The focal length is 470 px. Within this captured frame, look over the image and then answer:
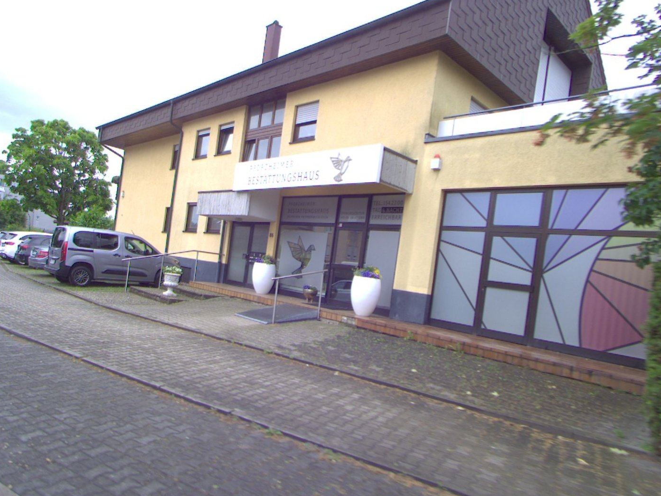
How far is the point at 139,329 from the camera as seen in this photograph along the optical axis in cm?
826

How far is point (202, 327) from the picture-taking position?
8956 millimetres

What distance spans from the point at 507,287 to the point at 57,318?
28.1ft

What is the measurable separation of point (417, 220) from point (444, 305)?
193cm

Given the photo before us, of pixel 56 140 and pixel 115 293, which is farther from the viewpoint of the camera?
pixel 56 140

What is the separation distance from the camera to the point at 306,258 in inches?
542

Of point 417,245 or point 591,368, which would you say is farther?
point 417,245

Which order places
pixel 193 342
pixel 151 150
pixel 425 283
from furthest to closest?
pixel 151 150 → pixel 425 283 → pixel 193 342

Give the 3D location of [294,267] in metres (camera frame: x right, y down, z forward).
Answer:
(-1.09, 0.56, 13.78)

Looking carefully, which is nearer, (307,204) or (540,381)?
(540,381)

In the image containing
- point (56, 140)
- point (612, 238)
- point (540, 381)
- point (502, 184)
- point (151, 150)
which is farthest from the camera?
point (56, 140)

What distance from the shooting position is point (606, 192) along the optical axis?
8538mm

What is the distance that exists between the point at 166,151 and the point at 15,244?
319 inches

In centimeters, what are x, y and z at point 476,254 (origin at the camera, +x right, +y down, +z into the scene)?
(299, 14, 992)

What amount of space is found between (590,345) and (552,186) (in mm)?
2804

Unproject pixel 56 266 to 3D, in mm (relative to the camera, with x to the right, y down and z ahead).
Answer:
(-8433, 538, 13803)

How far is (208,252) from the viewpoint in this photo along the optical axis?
1676 centimetres

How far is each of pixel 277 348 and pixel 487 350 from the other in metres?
3.54

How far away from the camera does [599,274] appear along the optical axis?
8380 millimetres

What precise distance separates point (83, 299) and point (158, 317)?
312 centimetres

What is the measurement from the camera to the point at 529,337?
8.96 m

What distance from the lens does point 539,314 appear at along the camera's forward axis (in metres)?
8.89

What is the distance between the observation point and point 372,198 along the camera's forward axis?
39.2ft
